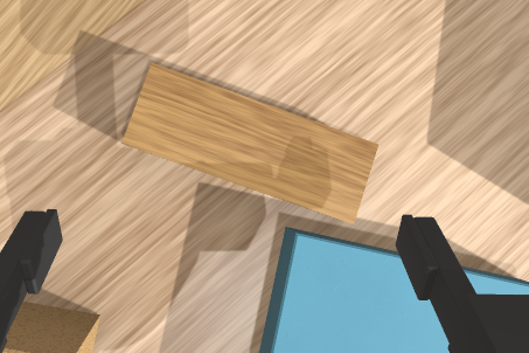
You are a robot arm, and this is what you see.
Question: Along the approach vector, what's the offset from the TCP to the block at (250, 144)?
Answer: 7.3 centimeters

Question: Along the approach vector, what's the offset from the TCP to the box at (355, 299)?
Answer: 3.9 centimeters

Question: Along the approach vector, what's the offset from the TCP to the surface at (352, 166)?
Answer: 7.2 centimeters

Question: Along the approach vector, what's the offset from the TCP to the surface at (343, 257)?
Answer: 4.8 centimeters

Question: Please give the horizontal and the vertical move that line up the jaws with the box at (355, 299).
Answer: 4.8 centimeters right, 6.9 centimeters down

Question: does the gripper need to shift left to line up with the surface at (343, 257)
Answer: nope

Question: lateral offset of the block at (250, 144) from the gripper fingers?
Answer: 0.8 centimeters right

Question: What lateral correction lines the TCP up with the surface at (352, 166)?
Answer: 4.8 centimeters right

